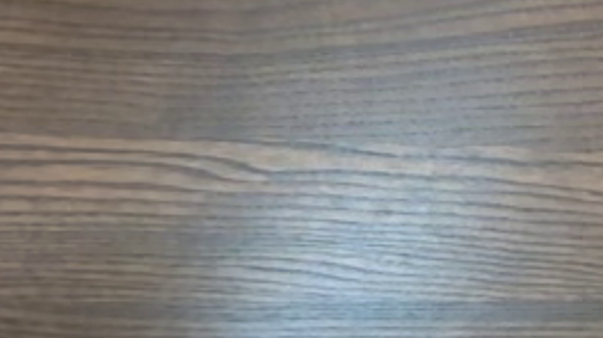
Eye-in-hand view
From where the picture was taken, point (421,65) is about 357 mm away.
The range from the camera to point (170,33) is 347 mm.
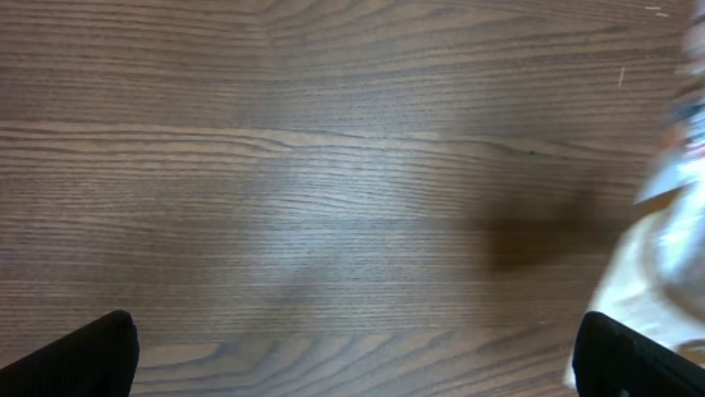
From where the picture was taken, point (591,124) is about 391 mm away.
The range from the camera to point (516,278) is 360 mm.
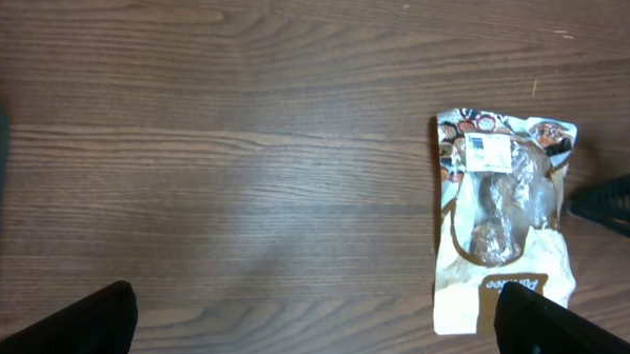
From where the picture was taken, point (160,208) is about 307 mm away.
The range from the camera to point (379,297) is 338 mm.
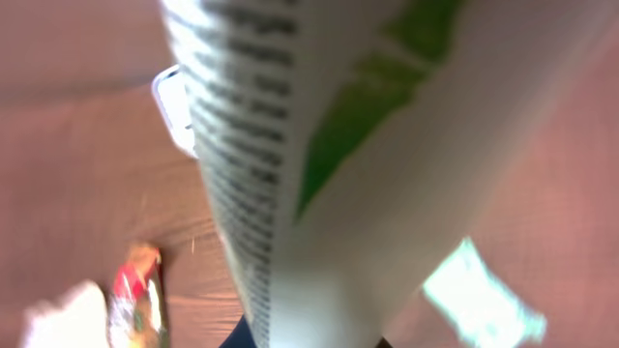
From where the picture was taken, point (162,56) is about 524 mm away.
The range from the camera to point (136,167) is 530 mm.
